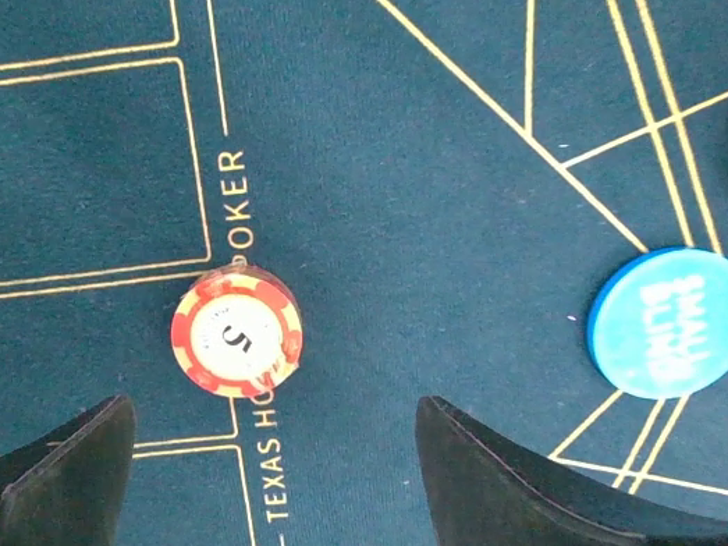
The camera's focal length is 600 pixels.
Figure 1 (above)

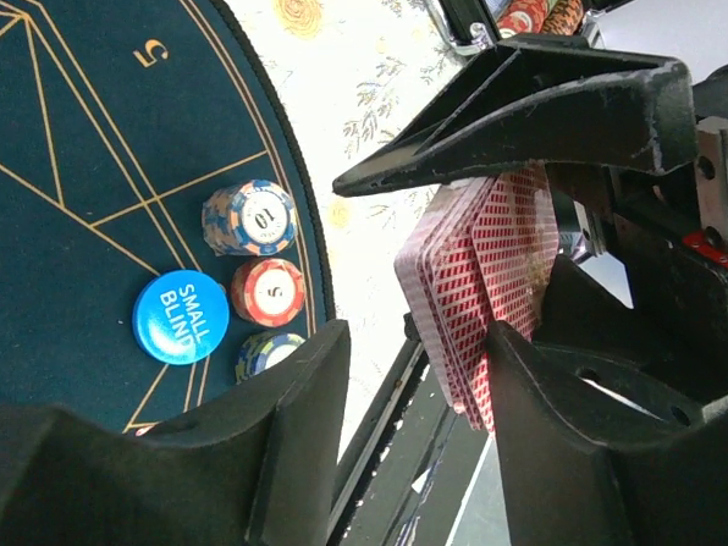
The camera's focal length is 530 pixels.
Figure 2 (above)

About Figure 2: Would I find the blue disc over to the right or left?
left
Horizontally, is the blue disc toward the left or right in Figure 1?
right
